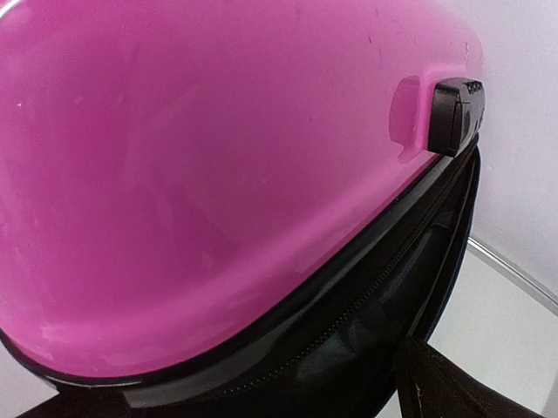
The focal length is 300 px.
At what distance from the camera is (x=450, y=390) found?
6.1cm

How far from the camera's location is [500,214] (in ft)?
1.02

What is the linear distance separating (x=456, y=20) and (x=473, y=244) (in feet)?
0.93

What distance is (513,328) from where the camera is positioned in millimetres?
245

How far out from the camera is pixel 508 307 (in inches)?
10.44

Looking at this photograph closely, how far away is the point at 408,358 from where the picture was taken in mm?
86

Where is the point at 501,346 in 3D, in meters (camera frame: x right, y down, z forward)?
(0.246, 0.147, 0.234)

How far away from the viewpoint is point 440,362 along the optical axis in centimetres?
7.1

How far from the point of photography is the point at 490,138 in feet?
0.92

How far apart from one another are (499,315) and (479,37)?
0.30 metres

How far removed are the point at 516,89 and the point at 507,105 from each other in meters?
0.02

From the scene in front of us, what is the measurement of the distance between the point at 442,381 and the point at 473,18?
0.33 m

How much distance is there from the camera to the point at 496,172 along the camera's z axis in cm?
29.3

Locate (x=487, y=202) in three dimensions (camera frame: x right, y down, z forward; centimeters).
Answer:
(27.9, -1.0, 32.1)

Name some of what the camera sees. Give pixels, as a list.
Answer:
- pink lid (219,166)
